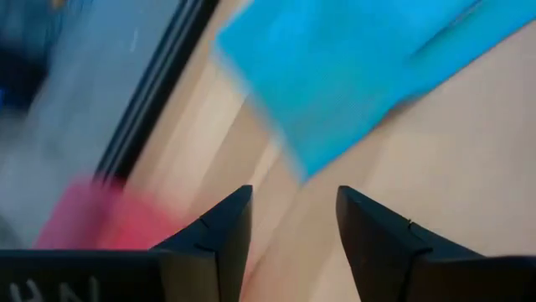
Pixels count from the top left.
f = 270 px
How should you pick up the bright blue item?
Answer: Pinch an edge or corner gently
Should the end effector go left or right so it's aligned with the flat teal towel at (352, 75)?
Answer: right
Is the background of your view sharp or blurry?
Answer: Quite blurry
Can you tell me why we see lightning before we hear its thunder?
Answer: Light travels much faster through air than sound does.
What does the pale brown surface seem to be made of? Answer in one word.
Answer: Wood
